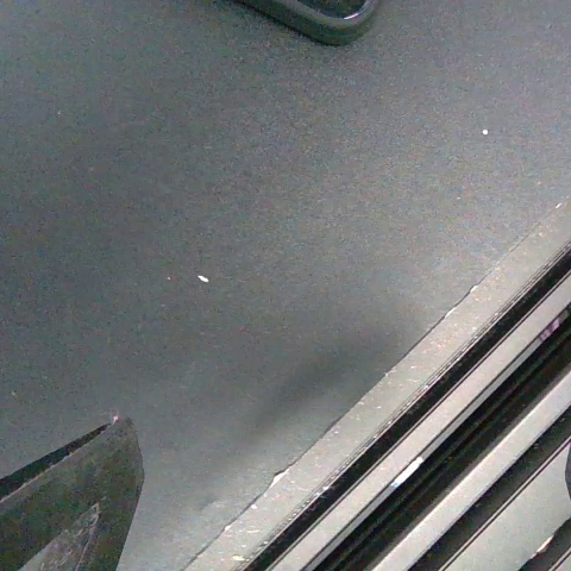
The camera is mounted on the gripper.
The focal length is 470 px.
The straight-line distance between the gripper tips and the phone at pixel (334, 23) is 132 mm.
